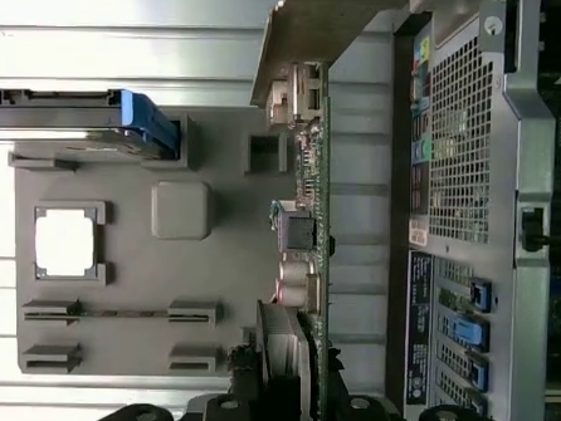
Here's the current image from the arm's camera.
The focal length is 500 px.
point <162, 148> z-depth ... 31.5 centimeters
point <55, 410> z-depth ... 39.0 centimeters
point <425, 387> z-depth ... 38.2 centimeters
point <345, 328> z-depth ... 39.8 centimeters
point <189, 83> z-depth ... 38.9 centimeters
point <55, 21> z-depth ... 38.5 centimeters
